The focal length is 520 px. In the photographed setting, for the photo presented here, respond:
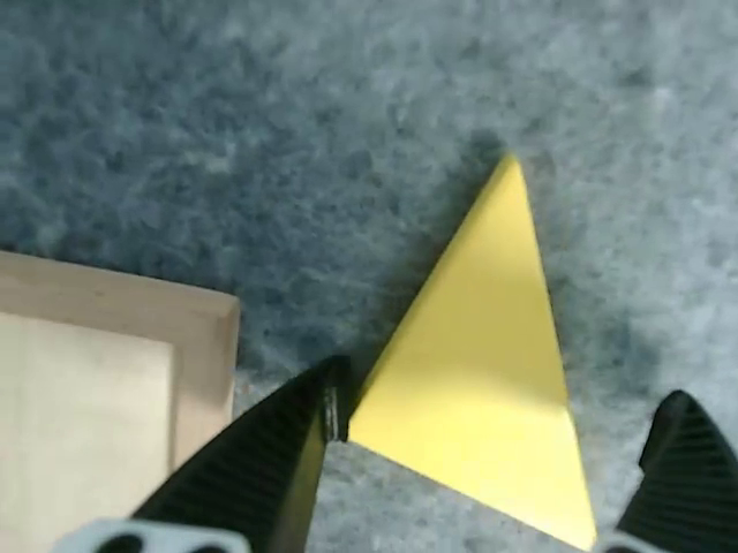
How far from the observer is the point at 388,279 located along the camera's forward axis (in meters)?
0.11

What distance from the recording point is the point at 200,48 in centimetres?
9.5

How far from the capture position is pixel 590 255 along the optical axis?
0.11 meters

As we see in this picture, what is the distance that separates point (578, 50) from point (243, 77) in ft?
0.20

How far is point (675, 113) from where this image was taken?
96 millimetres

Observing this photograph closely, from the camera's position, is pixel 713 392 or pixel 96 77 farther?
pixel 713 392

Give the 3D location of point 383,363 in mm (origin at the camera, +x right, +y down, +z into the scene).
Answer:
(0, 18, 110)

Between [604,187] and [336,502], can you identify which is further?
[336,502]

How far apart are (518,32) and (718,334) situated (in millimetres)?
76

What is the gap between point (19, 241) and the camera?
0.11 m

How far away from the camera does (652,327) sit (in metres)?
0.11

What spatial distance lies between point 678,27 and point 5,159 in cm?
12.9

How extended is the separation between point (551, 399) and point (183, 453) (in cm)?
8.3

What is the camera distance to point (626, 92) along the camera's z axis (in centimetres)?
9.5

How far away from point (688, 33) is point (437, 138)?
4.7cm

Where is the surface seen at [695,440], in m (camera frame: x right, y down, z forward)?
(0.055, 0.029, 0.092)

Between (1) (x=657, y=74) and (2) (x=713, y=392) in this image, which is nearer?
(1) (x=657, y=74)

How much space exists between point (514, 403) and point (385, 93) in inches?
2.61

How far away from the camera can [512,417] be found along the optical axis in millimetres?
108

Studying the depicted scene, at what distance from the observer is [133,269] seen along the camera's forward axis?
4.33 inches

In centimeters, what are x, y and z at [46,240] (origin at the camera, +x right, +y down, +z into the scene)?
(-7.0, -0.8, 10.8)
